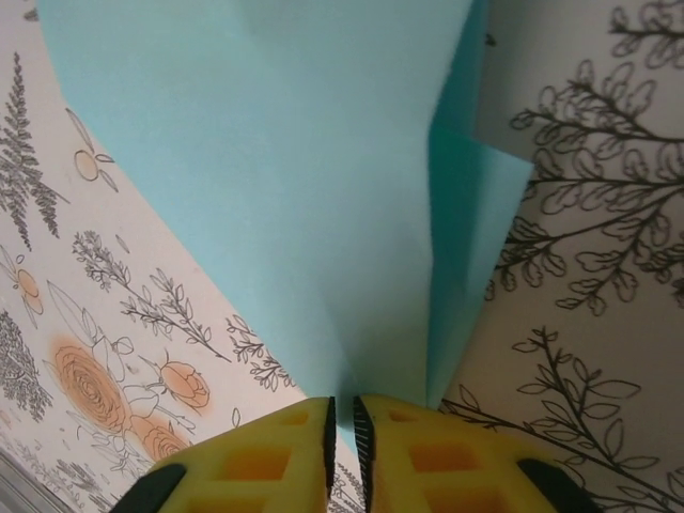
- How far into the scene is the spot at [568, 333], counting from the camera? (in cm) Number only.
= 6.6
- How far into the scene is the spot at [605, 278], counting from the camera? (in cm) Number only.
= 6.1
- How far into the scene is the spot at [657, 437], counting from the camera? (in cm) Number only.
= 6.5
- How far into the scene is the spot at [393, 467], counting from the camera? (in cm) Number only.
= 6.2
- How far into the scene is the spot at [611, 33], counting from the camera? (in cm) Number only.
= 5.0
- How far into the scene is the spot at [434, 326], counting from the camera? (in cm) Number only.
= 7.5
